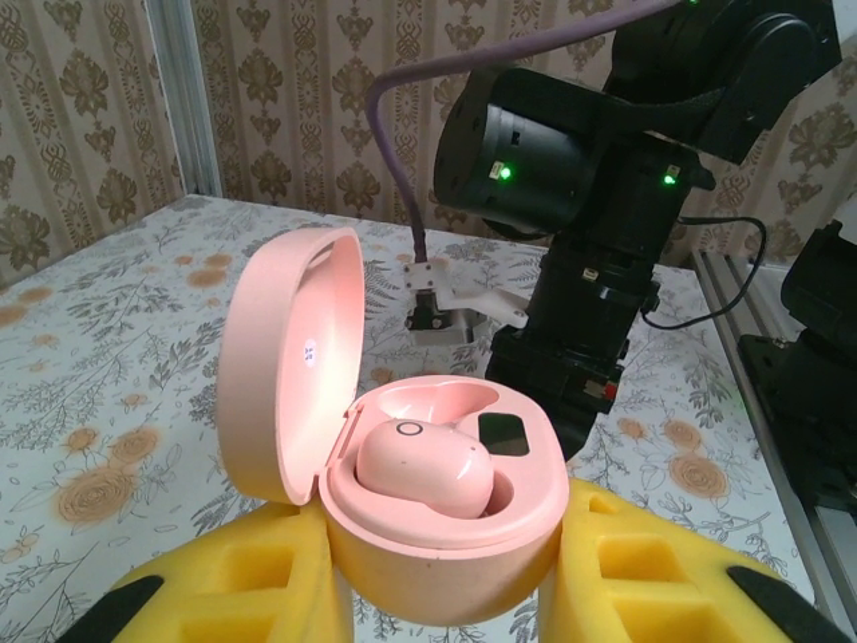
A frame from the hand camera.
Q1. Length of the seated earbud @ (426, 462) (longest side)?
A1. About 0.8 inches.

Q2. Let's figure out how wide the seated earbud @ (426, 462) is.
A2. About 0.5 inches.

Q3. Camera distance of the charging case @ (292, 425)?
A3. About 3.2 inches.

